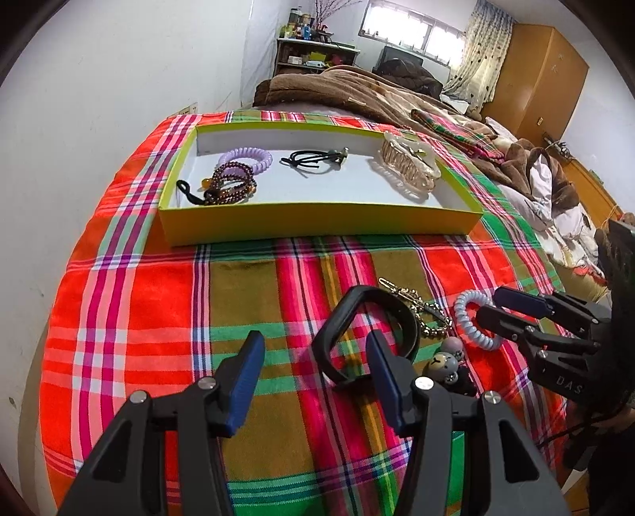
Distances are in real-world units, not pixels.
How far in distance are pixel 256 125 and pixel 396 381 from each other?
0.872ft

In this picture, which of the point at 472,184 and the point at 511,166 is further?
the point at 511,166

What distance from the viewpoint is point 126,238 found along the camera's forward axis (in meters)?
0.143

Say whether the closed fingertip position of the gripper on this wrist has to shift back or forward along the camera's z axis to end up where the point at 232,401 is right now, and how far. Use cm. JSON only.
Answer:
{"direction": "back", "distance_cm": 6.1}

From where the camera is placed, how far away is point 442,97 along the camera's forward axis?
1.752m

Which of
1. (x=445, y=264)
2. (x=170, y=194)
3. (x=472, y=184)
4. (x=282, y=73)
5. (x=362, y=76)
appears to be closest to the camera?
(x=170, y=194)

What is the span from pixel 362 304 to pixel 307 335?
42mm

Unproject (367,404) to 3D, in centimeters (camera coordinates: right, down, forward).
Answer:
(2.8, 7.0, 11.3)

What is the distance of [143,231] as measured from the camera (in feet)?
0.494

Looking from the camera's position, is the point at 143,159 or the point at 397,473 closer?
the point at 397,473

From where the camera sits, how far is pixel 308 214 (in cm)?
15.4

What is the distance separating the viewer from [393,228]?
186mm

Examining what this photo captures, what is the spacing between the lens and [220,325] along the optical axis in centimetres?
12.5

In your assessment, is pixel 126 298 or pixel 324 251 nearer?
pixel 126 298

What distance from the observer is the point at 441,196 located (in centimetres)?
24.7

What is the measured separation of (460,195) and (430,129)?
616mm

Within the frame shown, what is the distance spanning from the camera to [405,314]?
0.462 ft

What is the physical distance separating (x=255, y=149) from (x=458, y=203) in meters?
0.227

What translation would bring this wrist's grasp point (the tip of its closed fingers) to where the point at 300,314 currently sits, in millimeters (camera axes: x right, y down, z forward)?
(-8, -11, 10)

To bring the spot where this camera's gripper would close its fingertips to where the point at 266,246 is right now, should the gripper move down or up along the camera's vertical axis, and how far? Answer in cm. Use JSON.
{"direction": "up", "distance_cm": 5.2}

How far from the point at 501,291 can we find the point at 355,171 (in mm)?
192

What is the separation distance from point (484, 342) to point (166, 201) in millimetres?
235

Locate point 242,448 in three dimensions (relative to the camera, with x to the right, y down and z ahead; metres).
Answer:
(-0.034, 0.083, 0.090)

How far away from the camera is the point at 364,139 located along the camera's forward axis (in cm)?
26.6

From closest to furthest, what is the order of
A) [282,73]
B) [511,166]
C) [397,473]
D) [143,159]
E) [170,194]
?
1. [397,473]
2. [170,194]
3. [143,159]
4. [511,166]
5. [282,73]

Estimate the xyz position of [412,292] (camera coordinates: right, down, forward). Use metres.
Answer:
(0.069, 0.014, 0.162)

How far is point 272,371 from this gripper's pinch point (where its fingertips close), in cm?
3.0
